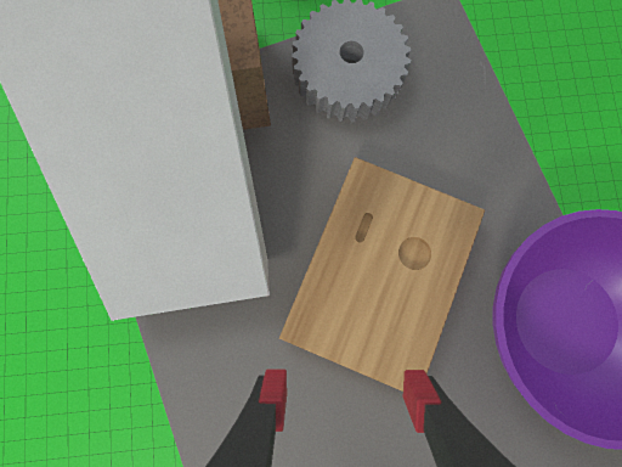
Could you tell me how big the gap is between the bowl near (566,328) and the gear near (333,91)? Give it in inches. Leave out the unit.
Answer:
3.3
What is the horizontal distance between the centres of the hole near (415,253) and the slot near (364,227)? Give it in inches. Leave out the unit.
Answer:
1.0
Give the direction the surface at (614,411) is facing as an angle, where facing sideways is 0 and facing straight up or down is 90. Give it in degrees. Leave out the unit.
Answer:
33
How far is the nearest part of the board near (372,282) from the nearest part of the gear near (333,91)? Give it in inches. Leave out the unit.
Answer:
0.9
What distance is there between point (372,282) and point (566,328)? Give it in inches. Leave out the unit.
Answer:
3.6
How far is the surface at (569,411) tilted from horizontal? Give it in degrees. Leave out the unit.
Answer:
61
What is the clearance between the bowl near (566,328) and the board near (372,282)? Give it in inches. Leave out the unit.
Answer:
0.6
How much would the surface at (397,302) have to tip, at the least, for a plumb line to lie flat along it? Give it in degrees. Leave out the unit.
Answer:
90
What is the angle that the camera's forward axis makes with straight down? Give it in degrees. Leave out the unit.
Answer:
9
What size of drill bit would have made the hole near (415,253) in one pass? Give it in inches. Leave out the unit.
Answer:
0.6
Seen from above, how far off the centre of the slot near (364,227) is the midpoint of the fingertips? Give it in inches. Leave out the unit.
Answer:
2.2
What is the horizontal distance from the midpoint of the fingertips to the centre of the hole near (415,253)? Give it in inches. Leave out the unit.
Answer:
2.3
